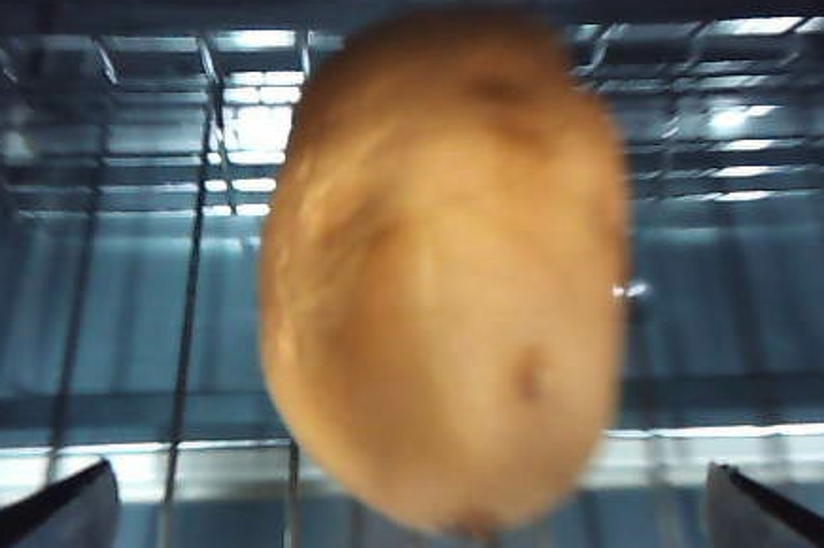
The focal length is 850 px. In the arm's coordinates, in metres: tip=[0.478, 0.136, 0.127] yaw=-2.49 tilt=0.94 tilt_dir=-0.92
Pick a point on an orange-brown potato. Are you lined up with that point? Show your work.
Orange-brown potato: at (448, 265)
Spot straight below the gripper: (426, 483)
Offset right in the picture ~ 0.003 m
Offset up in the picture ~ 0.022 m
Picture right, in the arm's axes = (cos(yaw), sin(yaw)) = (cos(-2.49), sin(-2.49)) = (-0.795, -0.606)
Picture up, in the arm's axes = (-sin(yaw), cos(yaw)) = (0.606, -0.795)
Move = offset right * picture right + offset up * picture up = 0.003 * (-0.795, -0.606) + 0.022 * (0.606, -0.795) = (0.011, -0.019) m
New position = tip + move = (0.478, 0.136) + (0.011, -0.019) = (0.489, 0.117) m
Length of the move = sqrt(0.011**2 + (-0.019)**2) = 0.022 m
Lined up (within 0.02 m)? 0.022 >= 0.02, so no
